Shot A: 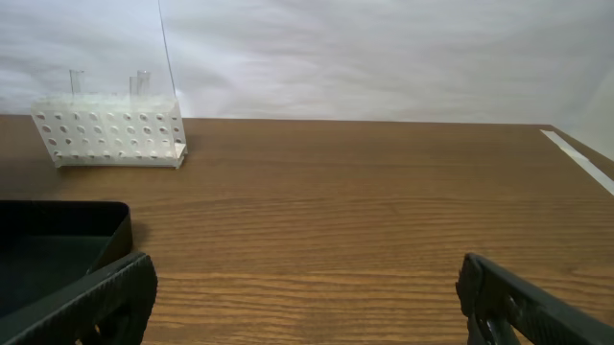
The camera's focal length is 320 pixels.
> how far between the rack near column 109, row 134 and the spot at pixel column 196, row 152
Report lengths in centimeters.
approx. 12.1cm
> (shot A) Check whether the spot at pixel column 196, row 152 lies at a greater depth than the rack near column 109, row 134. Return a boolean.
true
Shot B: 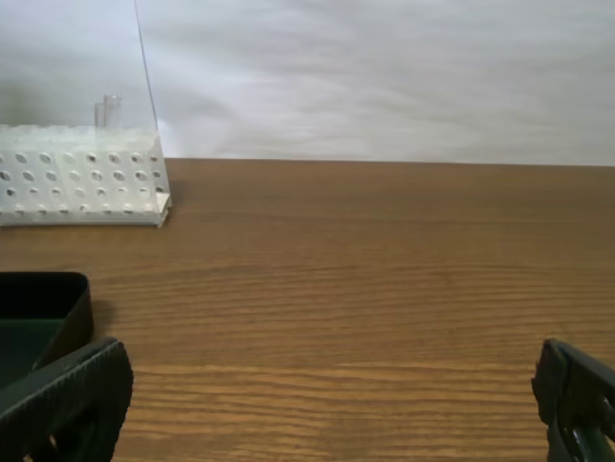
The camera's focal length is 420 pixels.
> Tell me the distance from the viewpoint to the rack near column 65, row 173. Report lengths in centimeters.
approx. 44.5cm
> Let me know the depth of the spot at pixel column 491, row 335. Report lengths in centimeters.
approx. 33.5cm
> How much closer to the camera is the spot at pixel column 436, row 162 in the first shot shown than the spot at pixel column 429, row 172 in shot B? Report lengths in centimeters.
9.6cm
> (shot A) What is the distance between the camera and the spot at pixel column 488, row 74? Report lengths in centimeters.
approx. 59.5cm
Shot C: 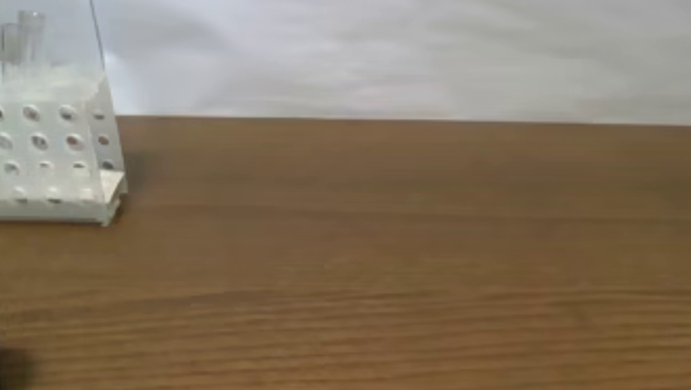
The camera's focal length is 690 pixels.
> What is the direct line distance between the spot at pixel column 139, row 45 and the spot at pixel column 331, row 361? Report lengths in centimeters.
approx. 37.3cm
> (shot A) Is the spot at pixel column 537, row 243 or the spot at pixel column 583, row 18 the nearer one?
the spot at pixel column 537, row 243
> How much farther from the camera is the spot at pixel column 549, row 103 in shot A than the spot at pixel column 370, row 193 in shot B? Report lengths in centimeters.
8.9cm
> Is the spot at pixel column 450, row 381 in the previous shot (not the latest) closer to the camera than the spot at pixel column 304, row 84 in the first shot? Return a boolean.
true
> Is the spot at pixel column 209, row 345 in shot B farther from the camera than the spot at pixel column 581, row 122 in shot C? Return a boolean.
false
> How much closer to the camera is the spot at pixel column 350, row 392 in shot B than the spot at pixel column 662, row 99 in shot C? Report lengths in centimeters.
33.4cm
